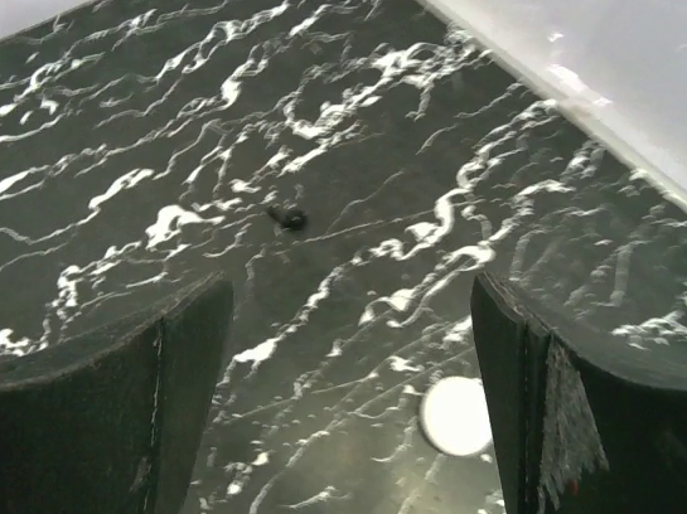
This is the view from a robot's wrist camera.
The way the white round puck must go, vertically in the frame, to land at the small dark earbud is up.
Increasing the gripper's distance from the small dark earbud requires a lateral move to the right.
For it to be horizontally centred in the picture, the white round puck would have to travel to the left.
